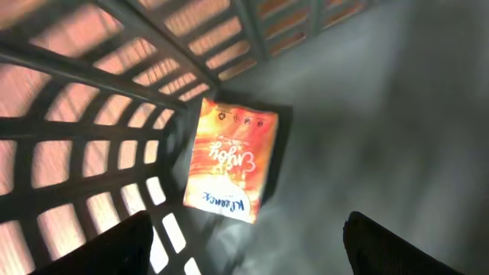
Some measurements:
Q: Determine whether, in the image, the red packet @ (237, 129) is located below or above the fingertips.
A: Above.
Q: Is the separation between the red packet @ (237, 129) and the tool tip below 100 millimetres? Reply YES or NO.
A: YES.
